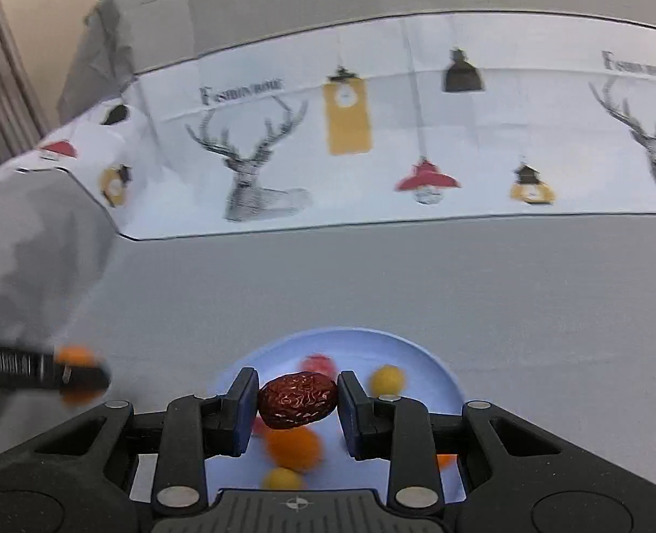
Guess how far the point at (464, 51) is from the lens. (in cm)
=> About 47.9 cm.
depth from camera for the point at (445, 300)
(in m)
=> About 0.361 m.
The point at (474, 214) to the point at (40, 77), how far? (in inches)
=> About 42.6 in.
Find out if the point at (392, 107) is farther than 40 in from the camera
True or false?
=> False.
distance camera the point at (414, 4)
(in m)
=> About 0.475 m.
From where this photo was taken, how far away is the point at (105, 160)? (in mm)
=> About 516 mm.
